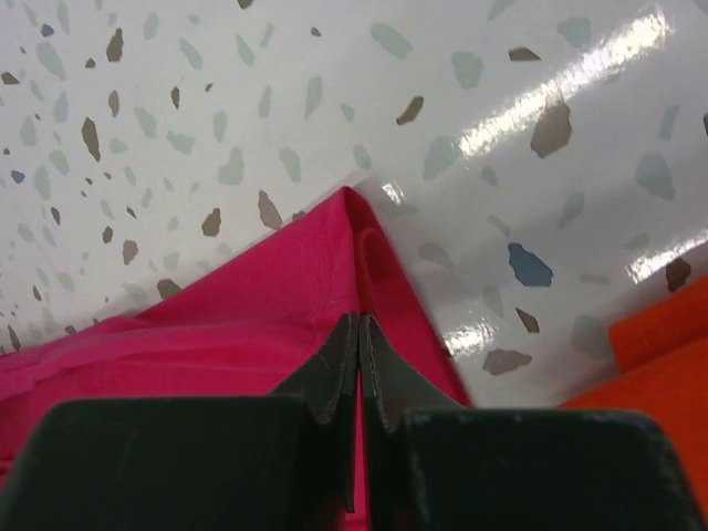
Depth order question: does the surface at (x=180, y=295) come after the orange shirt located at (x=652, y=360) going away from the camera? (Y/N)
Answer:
Y
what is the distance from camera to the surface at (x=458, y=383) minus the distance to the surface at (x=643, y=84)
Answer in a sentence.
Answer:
The surface at (x=458, y=383) is 0.060 m farther back.
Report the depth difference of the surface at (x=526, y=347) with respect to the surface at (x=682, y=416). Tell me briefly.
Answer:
Around 0.059 m deeper.
